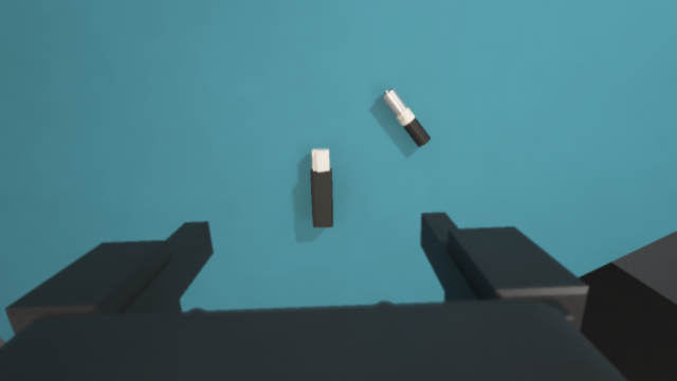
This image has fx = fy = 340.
Question: Is the spot at (617, 97) nearer than 18 inches to the camera or not?
Answer: Yes

Question: From this vantage point, how far off is the spot at (380, 16)? [inches]
Answer: About 8.7 inches

Question: Compute the depth of the battery @ (405, 116) in camera coordinates. [inches]
Answer: About 9.1 inches

